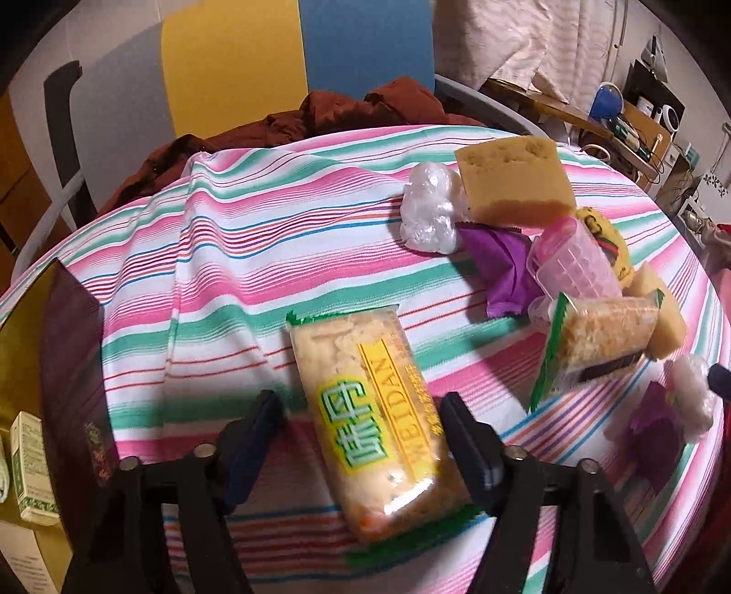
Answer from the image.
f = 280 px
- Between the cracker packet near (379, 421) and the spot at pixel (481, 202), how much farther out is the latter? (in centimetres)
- ~4.2 cm
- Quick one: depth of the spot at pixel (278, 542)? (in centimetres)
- ~8.4 cm
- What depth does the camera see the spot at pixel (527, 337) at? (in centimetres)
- ~14.1 cm
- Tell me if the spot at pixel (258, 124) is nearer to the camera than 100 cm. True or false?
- true
